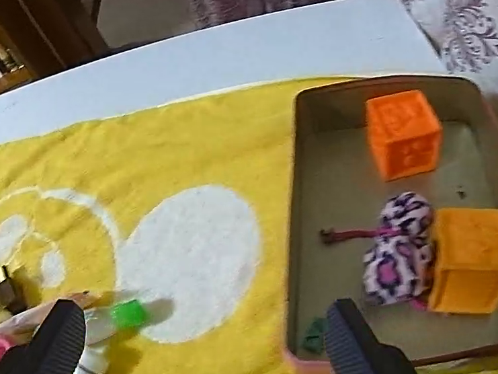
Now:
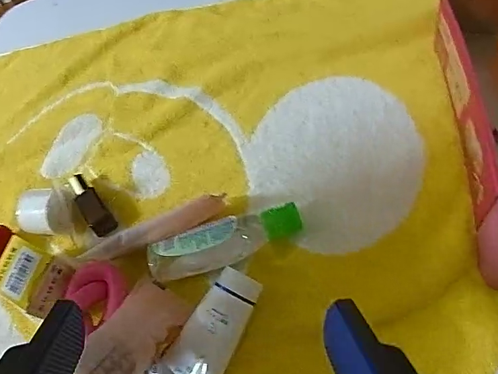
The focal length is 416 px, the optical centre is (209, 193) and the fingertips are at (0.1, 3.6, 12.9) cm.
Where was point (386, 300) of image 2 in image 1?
out of view
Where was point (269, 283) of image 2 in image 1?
[115, 361]
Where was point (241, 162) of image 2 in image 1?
[115, 262]
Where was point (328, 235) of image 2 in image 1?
[166, 326]
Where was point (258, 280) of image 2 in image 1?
[107, 359]
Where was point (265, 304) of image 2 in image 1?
out of view
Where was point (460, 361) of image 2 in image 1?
out of view
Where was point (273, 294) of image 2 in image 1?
[117, 370]
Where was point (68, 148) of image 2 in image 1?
[2, 243]
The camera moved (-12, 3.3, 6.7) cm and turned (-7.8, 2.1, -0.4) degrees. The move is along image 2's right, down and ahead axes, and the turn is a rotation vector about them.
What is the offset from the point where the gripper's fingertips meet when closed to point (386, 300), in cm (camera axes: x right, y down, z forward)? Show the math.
Same point in image 1: out of view, so can't triangulate
Estimated depth ≈ 22.2 cm
Right of the camera ≈ 10.4 cm
Down from the camera ≈ 6.2 cm
From the fingertips = (right, down, depth) - fingertips = (10.4, 6.2, 22.2) - (0.1, 3.6, 12.9) = (10.3, 2.6, 9.3) cm
Would the fingertips close on that exact spot? no
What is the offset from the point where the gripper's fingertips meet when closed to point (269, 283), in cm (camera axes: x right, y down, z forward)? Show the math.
Same point in image 1: (115, 361)
Lens distortion: large, but it has little effect on this depth
Corrected for the turn = (115, 361) rotated by (7.8, -2.1, 0.4) degrees = (102, 299)
Shift in x = 102 - 269 = -167 px
Pixels from centre = 102 - 209 = -107 px
Depth = (focal length * move right - pixels from centre * move ahead) / shift = (416 * (-12) - (-107) * 6.7) / (-167) = (-4992 - (-716.9)) / (-167) = -4275.1 / (-167) = 25.6 cm
Right of the camera ≈ 3.8 cm
Down from the camera ≈ 5.7 cm
From the fingertips = (right, down, depth) - fingertips = (3.8, 5.7, 25.6) - (0.1, 3.6, 12.9) = (3.7, 2.1, 12.7) cm
Would the fingertips close on that exact spot? no
